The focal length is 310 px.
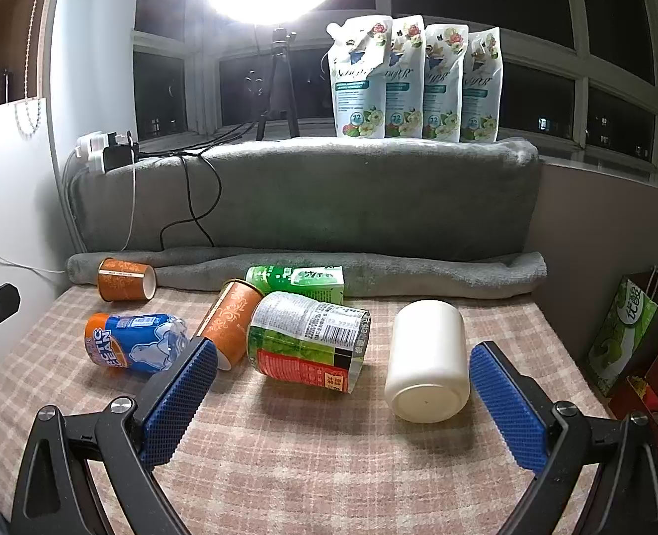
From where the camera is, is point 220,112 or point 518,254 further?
point 220,112

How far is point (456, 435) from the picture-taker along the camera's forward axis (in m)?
0.217

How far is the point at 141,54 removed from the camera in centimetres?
64.5

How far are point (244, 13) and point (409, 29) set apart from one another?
0.276m

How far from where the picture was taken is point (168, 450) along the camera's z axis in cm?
6.8

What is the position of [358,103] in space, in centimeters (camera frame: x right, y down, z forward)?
(4.5, -26.1, 43.6)

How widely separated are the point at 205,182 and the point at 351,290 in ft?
0.842

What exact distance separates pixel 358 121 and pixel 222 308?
0.350 metres

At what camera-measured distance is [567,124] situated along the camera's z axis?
90.6cm

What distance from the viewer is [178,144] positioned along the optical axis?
0.919 metres

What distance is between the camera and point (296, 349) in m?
0.244

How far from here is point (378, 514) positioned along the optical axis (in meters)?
0.164

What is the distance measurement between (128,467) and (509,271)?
427 mm

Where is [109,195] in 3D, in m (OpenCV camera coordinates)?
(-0.394, -0.122, 0.432)

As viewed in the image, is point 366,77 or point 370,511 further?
point 366,77

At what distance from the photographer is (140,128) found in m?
0.775
